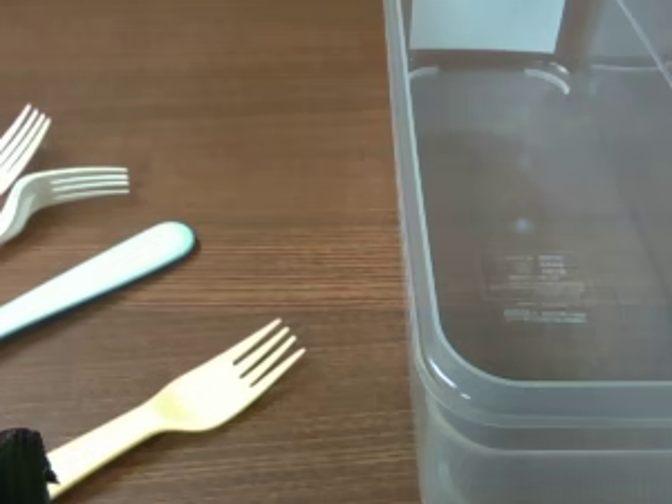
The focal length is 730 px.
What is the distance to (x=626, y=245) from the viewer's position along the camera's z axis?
328 millimetres

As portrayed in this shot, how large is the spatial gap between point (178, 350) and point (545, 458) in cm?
15.3

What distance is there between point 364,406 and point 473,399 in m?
0.103

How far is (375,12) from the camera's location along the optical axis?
0.485 meters

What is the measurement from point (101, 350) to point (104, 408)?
2.7 centimetres

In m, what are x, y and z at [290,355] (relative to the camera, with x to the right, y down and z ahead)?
(-0.017, 0.039, 0.287)

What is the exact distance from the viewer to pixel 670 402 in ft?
0.548

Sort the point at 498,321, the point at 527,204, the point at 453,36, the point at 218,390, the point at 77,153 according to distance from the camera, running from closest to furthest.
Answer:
the point at 218,390, the point at 498,321, the point at 527,204, the point at 77,153, the point at 453,36

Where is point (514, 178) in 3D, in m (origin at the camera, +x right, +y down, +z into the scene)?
(0.091, -0.038, 0.362)

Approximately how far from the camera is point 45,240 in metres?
0.333

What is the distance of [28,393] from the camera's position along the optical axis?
0.278m

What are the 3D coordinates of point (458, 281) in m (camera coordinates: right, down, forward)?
(0.053, 0.013, 0.315)

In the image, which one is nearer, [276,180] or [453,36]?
[276,180]

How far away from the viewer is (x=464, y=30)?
0.422 meters

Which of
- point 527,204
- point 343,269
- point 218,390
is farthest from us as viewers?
point 527,204

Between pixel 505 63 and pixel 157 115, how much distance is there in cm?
20.6

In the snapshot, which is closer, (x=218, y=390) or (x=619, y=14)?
(x=218, y=390)

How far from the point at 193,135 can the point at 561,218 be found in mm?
194

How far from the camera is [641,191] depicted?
355 millimetres

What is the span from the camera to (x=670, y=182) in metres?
0.347

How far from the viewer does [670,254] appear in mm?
324
